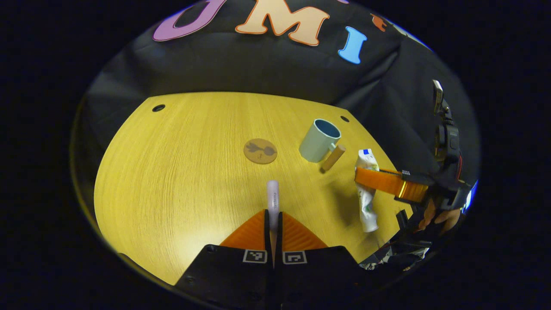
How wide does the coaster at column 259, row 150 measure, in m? 0.074
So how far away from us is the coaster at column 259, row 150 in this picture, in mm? 306
